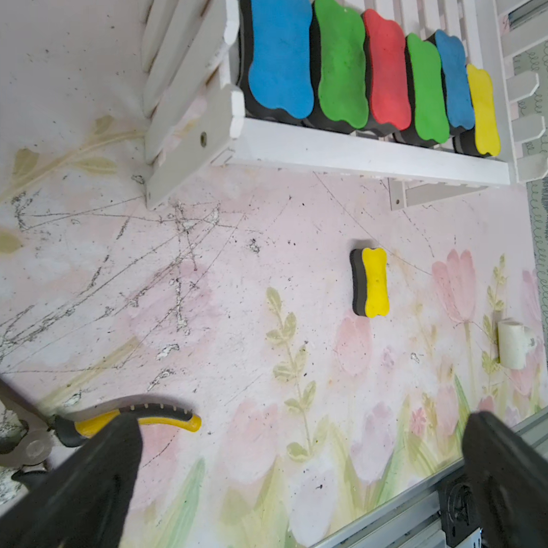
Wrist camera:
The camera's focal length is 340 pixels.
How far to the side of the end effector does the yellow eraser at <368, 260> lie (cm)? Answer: 7.2 centimeters right
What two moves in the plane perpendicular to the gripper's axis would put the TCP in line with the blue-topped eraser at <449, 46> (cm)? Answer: 11.4 centimeters right / 9.3 centimeters up
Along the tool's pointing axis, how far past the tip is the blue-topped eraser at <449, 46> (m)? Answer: ~0.238 meters
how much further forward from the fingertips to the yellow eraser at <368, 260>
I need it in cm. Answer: ~26.3 centimeters
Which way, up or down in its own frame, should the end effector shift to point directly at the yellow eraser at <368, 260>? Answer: down
